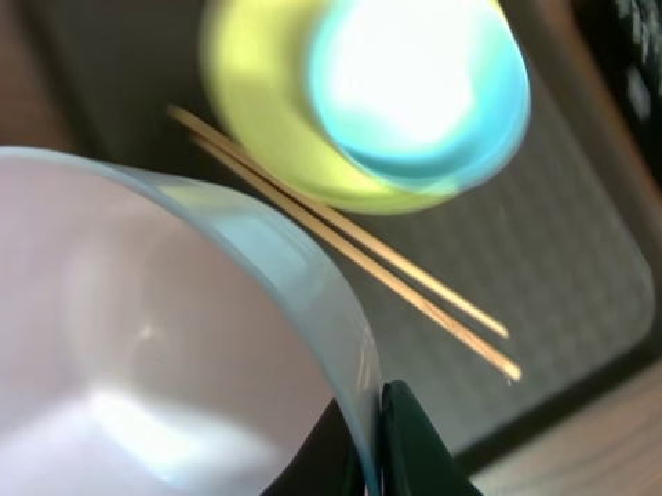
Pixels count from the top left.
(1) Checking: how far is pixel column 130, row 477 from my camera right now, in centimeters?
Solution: 11.8 cm
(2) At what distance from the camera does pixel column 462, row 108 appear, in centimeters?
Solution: 27.0 cm
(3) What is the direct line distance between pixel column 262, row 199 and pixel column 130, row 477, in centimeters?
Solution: 17.8 cm
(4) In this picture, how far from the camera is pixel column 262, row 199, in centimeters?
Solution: 27.2 cm
